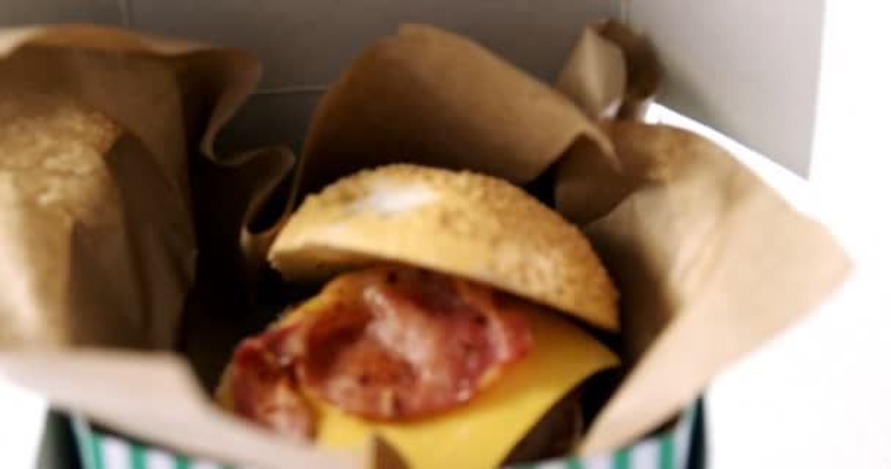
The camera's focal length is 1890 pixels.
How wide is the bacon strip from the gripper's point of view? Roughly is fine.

45 millimeters, roughly.

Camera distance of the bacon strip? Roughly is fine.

The bacon strip sits about 559 millimeters away.

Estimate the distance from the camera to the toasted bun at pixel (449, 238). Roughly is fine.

About 549 millimeters.

